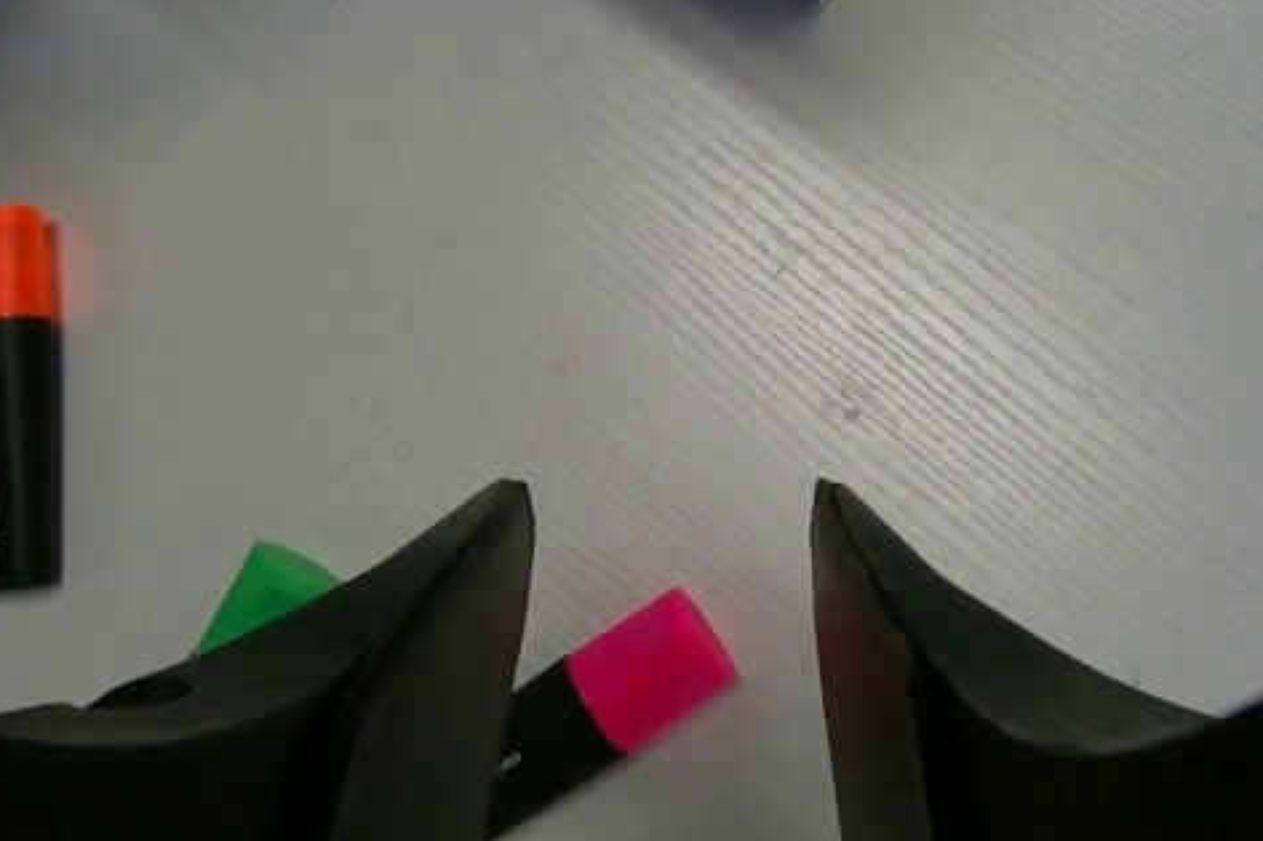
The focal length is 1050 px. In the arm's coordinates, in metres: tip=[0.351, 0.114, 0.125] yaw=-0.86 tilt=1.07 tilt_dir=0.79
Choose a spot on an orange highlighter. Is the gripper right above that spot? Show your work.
Orange highlighter: at (4, 249)
Where the gripper would land: (746, 537)
Gap right in the image: about -0.203 m
Gap up in the image: about 0.076 m
Image right, in the arm's axes = (cos(yaw), sin(yaw)) = (cos(-0.86), sin(-0.86)) = (0.652, -0.758)
Image up, in the arm's axes = (-sin(yaw), cos(yaw)) = (0.758, 0.652)
Move = gap right * image right + gap up * image up = -0.203 * (0.652, -0.758) + 0.076 * (0.758, 0.652) = (-0.075, 0.203) m
New position = tip + move = (0.351, 0.114) + (-0.075, 0.203) = (0.276, 0.317) m
Length of the move = sqrt((-0.075)^2 + 0.203^2) = 0.216 m
Lined up (within 0.02 m)? 0.216 >= 0.02, so no
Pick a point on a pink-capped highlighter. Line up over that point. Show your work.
Pink-capped highlighter: at (655, 668)
Where the gripper would land: (746, 537)
Gap right in the image: about -0.020 m
Gap up in the image: about -0.031 m
Image right, in the arm's axes = (cos(yaw), sin(yaw)) = (cos(-0.86), sin(-0.86)) = (0.652, -0.758)
Image up, in the arm's axes = (-sin(yaw), cos(yaw)) = (0.758, 0.652)
Move = gap right * image right + gap up * image up = -0.020 * (0.652, -0.758) + (-0.031) * (0.758, 0.652) = (-0.037, -0.005) m
New position = tip + move = (0.351, 0.114) + (-0.037, -0.005) = (0.314, 0.109) m
Length of the move = sqrt((-0.037)^2 + (-0.005)^2) = 0.037 m
Lined up already (within 0.02 m)? 0.037 >= 0.02, so no
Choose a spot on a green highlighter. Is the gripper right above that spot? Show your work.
Green highlighter: at (276, 578)
Where the gripper would land: (746, 537)
Gap right in the image: about -0.115 m
Gap up in the image: about -0.011 m
Image right, in the arm's axes = (cos(yaw), sin(yaw)) = (cos(-0.86), sin(-0.86)) = (0.652, -0.758)
Image up, in the arm's axes = (-sin(yaw), cos(yaw)) = (0.758, 0.652)
Move = gap right * image right + gap up * image up = -0.115 * (0.652, -0.758) + (-0.011) * (0.758, 0.652) = (-0.083, 0.080) m
New position = tip + move = (0.351, 0.114) + (-0.083, 0.080) = (0.268, 0.194) m
Length of the move = sqrt((-0.083)^2 + 0.080^2) = 0.115 m
Lined up (within 0.02 m)? 0.115 >= 0.02, so no
